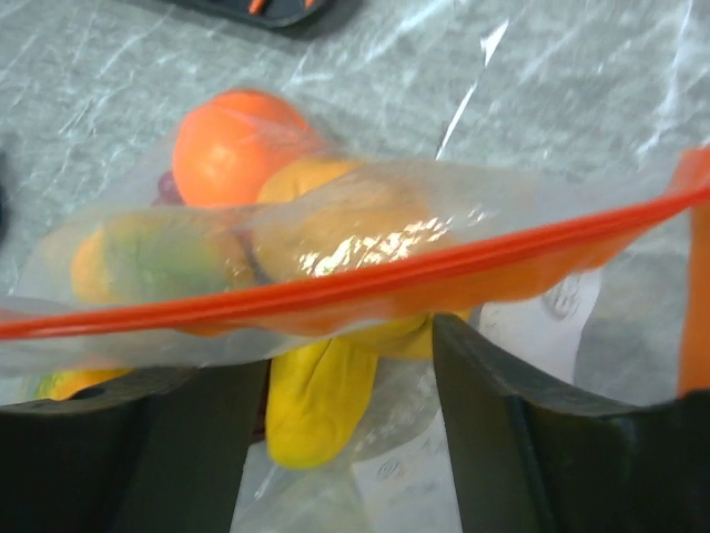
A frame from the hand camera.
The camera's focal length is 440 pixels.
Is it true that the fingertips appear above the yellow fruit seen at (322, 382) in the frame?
yes
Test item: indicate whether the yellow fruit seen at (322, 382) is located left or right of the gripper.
left
